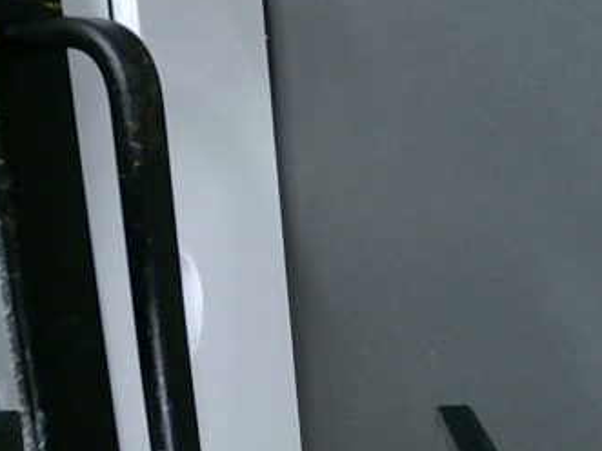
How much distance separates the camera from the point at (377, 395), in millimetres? 327 millimetres
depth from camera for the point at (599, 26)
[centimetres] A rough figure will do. 26 centimetres
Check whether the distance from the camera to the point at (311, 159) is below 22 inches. Yes
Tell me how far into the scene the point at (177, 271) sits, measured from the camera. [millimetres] 168 millimetres
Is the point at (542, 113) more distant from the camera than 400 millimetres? No
